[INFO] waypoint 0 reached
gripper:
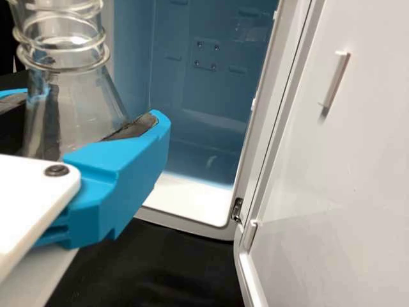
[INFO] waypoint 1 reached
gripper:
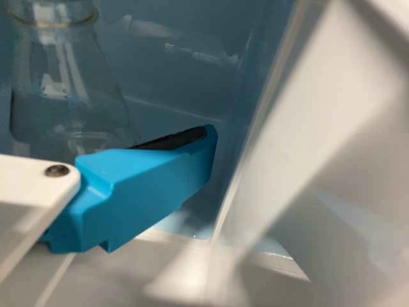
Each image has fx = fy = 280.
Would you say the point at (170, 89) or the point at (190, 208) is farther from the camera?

the point at (170, 89)

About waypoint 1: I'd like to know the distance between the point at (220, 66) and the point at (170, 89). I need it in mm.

about 50 millimeters

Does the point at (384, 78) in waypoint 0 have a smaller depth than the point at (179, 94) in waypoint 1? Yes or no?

yes

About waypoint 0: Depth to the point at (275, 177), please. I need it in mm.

about 253 millimeters

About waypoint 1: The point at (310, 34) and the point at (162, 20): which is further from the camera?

the point at (162, 20)

